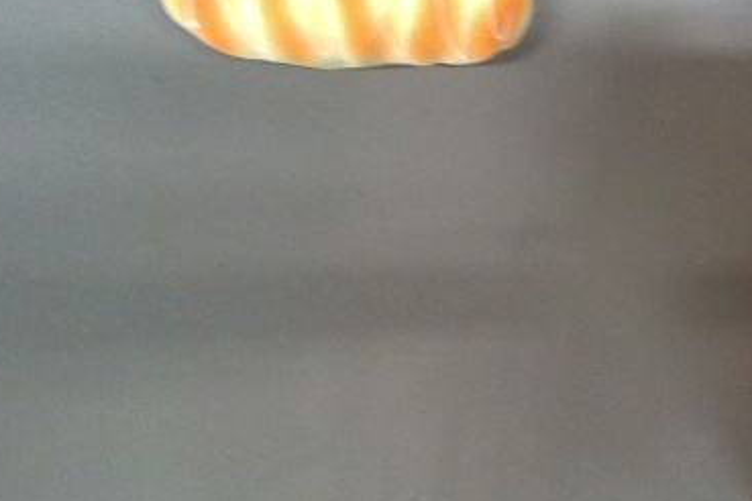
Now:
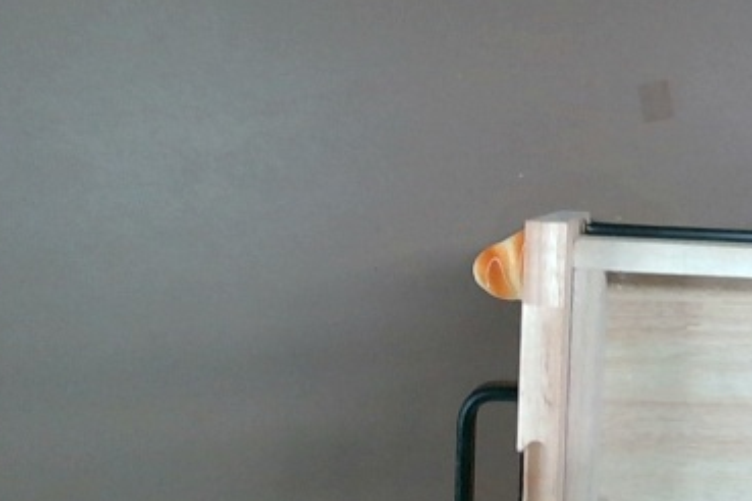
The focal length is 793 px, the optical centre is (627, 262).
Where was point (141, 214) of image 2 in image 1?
out of view
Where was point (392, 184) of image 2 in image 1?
out of view
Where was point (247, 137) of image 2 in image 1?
out of view
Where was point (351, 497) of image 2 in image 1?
out of view
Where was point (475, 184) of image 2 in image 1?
out of view
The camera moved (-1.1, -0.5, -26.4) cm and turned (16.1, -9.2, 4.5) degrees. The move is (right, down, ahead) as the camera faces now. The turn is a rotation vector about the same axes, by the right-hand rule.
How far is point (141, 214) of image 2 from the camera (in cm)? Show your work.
In image 1: out of view, so can't triangulate
Depth ≈ 61.3 cm
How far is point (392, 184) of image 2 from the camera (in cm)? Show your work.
In image 1: out of view, so can't triangulate
Depth ≈ 61.2 cm
